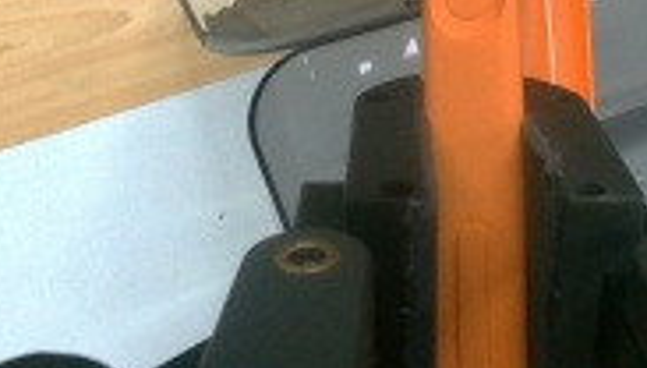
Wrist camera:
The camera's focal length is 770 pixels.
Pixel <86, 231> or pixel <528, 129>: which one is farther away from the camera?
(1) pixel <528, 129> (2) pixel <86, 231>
2
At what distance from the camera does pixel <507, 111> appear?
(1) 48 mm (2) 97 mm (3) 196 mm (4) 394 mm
2
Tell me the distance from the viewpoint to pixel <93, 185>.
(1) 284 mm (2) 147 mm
1
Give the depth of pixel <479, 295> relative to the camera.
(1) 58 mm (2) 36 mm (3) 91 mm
3
